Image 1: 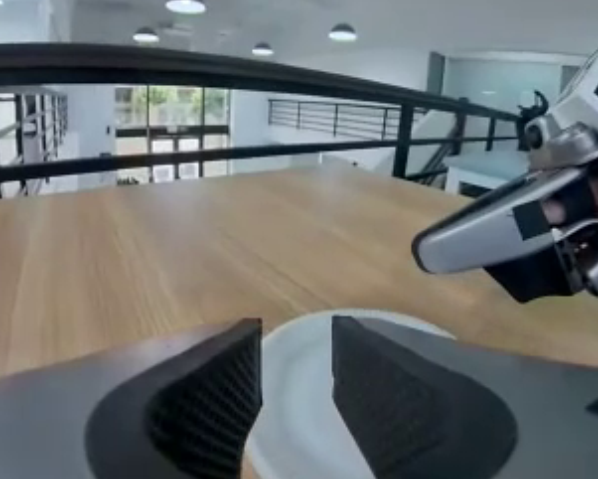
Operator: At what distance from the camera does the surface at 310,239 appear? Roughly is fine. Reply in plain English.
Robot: Measured from the camera, the surface at 310,239 is 39 cm away.
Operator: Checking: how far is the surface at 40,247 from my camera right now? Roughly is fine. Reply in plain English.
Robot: From the lens, the surface at 40,247 is about 29 cm away.
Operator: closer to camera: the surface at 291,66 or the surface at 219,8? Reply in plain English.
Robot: Looking at the surface at 291,66 and the surface at 219,8, what sits nearer the lens is the surface at 291,66.
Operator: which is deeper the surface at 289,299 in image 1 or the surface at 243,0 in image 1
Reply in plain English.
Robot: When the surface at 289,299 in image 1 and the surface at 243,0 in image 1 are compared by camera distance, the farther is the surface at 243,0 in image 1.
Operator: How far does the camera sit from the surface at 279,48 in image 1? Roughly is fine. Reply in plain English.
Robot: The surface at 279,48 in image 1 sits 642 cm from the camera.
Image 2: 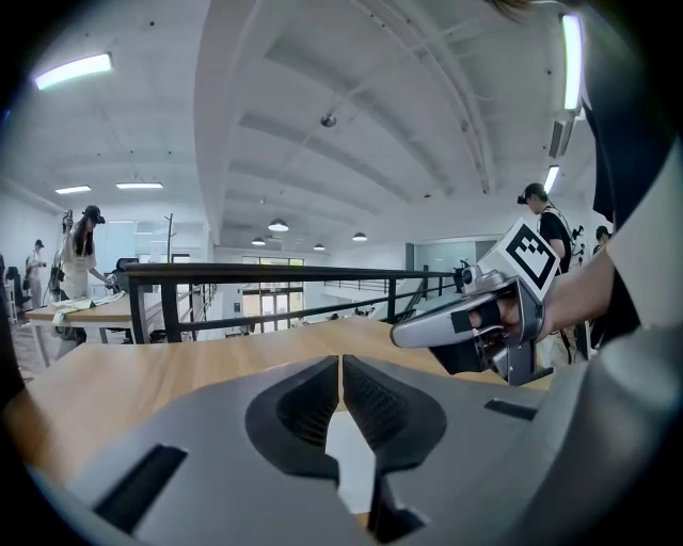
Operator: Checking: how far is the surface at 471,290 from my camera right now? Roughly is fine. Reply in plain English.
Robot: The camera depth at the surface at 471,290 is 17 cm.
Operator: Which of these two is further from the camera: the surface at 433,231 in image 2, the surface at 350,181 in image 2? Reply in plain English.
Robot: Comparing how far the surface at 433,231 in image 2 and the surface at 350,181 in image 2 are from the camera, the farther is the surface at 433,231 in image 2.
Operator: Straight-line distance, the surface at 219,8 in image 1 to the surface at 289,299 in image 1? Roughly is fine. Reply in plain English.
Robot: As the crow flies, the surface at 219,8 in image 1 to the surface at 289,299 in image 1 is 746 cm.
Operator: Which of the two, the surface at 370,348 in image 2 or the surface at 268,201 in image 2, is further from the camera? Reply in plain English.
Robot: Between the surface at 370,348 in image 2 and the surface at 268,201 in image 2, the one lying at greater depth is the surface at 268,201 in image 2.
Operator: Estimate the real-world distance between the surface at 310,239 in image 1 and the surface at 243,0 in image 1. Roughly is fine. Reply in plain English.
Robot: The direct distance between the surface at 310,239 in image 1 and the surface at 243,0 in image 1 works out to 711 cm.
